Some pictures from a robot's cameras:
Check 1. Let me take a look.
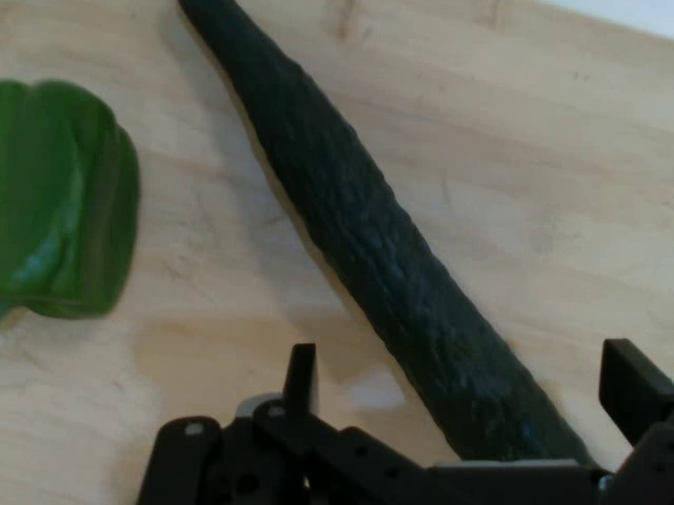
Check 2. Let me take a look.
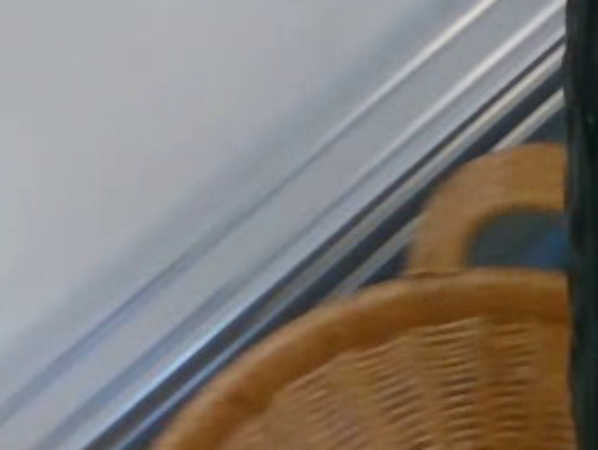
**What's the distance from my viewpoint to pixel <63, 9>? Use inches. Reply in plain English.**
The z-distance from the camera to pixel <63, 9> is 20.7 inches.

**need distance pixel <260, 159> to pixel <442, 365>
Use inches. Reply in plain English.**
The 3D distance between pixel <260, 159> and pixel <442, 365> comes to 7.6 inches.

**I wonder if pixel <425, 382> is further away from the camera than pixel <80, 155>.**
no

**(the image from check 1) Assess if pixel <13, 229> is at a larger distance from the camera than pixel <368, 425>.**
no

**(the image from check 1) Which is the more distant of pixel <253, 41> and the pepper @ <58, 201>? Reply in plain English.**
Of the pair pixel <253, 41> and the pepper @ <58, 201>, the one farther out is pixel <253, 41>.

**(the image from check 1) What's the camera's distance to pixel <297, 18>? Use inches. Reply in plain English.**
Pixel <297, 18> appears at a camera distance of 10.8 inches.

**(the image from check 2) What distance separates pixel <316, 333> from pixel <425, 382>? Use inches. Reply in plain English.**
The straight-line distance between pixel <316, 333> and pixel <425, 382> is 1.8 inches.

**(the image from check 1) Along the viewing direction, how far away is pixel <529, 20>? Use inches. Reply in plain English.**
The range from the camera to pixel <529, 20> is 11.0 inches.

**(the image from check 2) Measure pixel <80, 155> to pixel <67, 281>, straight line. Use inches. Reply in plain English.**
A straight line from pixel <80, 155> to pixel <67, 281> would be 2.8 inches long.

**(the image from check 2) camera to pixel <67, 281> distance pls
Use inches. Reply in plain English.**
The estimated depth of pixel <67, 281> from the camera is 24.2 inches.

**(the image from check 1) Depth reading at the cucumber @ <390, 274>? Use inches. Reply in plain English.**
The camera's distance to the cucumber @ <390, 274> comes out to 8.7 inches.

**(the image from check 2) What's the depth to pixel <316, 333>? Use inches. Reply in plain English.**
The distance between the lens and pixel <316, 333> is 18.5 inches.

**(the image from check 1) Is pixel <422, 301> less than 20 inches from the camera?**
yes

